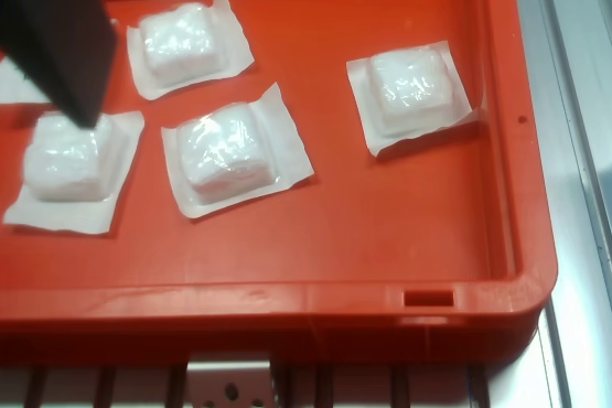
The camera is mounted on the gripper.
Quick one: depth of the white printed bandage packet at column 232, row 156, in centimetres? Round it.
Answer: 40
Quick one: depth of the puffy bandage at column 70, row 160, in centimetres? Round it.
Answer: 41
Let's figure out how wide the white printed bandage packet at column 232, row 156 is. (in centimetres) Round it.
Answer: 6
